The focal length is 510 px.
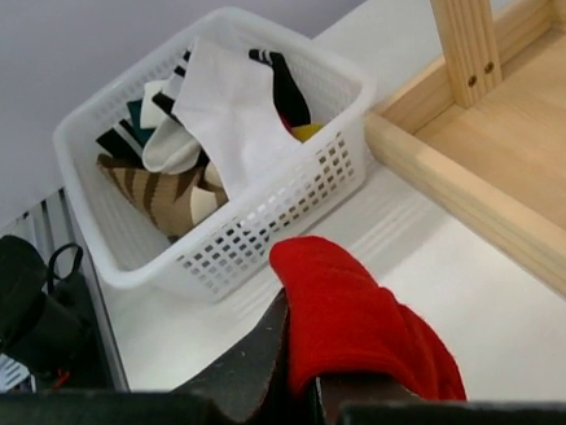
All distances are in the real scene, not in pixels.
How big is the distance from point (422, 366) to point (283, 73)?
0.448m

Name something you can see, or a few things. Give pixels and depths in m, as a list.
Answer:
- red sock (354, 324): 0.095 m

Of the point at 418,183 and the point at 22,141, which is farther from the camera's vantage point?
the point at 22,141

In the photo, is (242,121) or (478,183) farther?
(242,121)

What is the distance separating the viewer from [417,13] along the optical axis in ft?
2.078

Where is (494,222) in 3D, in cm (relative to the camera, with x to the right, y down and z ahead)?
(14.8, 0.7, 34.7)

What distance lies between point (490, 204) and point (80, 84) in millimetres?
561

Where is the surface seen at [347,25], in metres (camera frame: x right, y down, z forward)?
(0.088, -0.254, 0.691)

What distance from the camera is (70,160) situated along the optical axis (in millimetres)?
547

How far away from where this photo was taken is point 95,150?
2.027 ft

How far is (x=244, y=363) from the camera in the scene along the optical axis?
0.090 meters

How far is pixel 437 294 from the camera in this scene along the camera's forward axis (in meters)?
0.369

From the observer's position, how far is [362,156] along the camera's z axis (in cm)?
44.1

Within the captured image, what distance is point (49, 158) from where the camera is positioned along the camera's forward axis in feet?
2.357

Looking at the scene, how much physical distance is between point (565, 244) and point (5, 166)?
68.2 cm

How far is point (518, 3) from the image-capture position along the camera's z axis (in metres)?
0.466

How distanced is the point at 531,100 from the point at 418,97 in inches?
3.95

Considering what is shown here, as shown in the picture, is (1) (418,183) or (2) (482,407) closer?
(2) (482,407)
